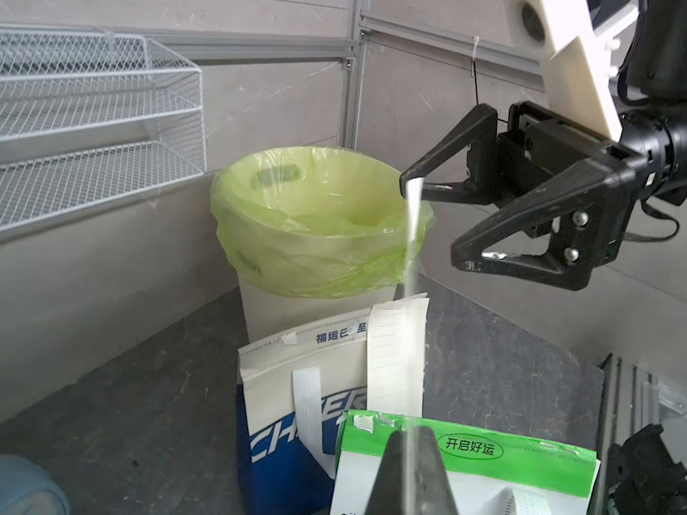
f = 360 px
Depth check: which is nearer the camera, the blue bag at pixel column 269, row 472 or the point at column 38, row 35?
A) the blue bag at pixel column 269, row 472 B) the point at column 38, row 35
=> A
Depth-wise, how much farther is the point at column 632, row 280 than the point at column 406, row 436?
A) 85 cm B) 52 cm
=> B
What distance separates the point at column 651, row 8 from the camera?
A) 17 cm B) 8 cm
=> A
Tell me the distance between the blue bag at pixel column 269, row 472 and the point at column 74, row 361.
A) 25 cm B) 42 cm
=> B
